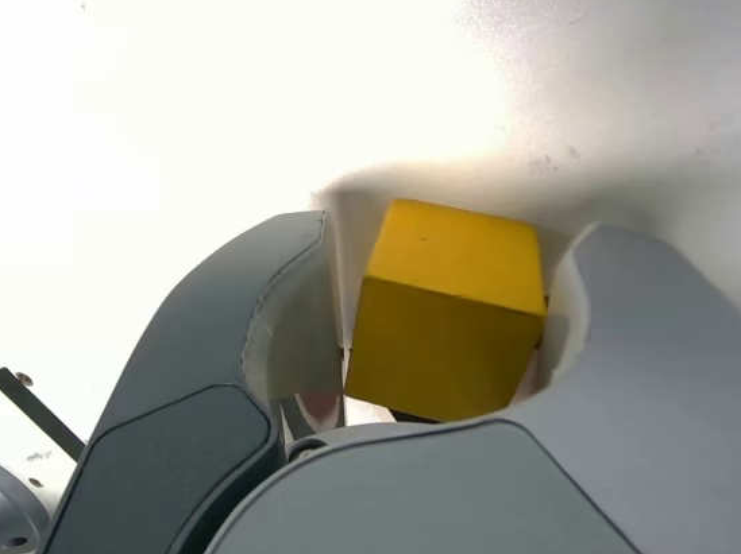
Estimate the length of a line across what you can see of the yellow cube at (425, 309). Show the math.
Actual size ≈ 3.7 cm
Opposite edges: (361, 297), (538, 332)
Size in pixels = sqrt((538 - 361)^2 + (332 - 297)^2) = 180 px
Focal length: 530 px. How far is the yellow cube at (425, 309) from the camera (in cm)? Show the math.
Depth = focal length * actual size / size in pixels = 530 * 3.7 / 180 = 10.9 cm
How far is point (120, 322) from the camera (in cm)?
21.0
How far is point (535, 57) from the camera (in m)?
0.120
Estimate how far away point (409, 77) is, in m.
0.130
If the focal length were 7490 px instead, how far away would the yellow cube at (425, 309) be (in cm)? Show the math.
Depth = focal length * actual size / size in pixels = 7490 * 3.7 / 180 = 154.0 cm
